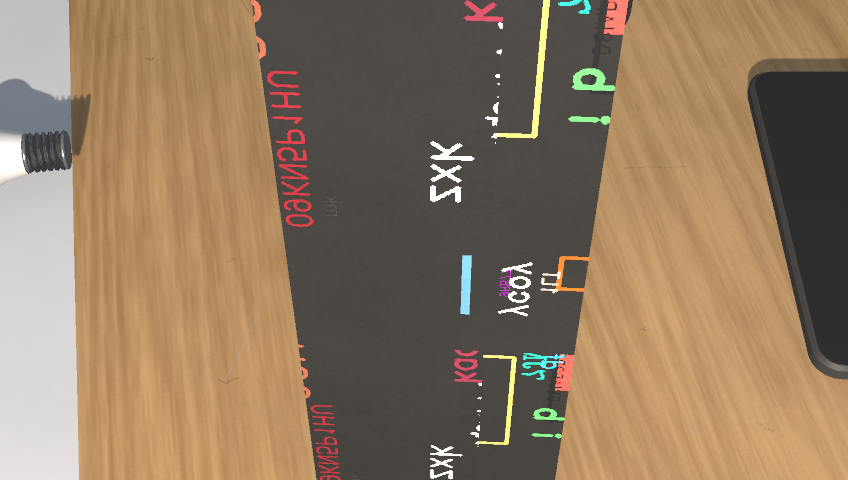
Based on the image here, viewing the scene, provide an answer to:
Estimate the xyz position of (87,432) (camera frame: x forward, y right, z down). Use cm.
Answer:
(46.3, -12.1, 6.9)

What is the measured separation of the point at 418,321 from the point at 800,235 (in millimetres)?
318

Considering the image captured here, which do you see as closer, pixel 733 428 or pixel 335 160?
pixel 335 160

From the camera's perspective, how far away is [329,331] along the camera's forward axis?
0.234m

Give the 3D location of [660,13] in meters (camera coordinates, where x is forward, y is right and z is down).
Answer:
(0.609, 0.112, -0.107)

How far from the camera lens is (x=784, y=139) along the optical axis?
54.4cm

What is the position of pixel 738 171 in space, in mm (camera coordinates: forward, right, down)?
(544, 133, -29)

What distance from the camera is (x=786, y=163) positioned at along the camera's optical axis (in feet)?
1.757

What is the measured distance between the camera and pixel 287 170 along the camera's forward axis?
0.661 ft

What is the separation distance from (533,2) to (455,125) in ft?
0.085

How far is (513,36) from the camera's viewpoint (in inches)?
7.00

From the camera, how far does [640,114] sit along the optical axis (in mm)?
566

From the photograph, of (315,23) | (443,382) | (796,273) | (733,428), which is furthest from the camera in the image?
(796,273)

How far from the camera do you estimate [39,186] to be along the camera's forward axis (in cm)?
54.0

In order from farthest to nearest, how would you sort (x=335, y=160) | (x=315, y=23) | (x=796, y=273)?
(x=796, y=273) → (x=335, y=160) → (x=315, y=23)

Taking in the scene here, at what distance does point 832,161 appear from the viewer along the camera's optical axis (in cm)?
53.6

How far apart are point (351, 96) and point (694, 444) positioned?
306mm

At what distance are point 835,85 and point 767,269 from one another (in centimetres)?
10.7

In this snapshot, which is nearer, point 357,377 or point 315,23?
point 315,23

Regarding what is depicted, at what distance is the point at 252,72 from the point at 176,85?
0.113 ft

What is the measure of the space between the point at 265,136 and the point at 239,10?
86 mm

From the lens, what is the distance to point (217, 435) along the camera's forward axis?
46.2cm

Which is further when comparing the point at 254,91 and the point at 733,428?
the point at 254,91
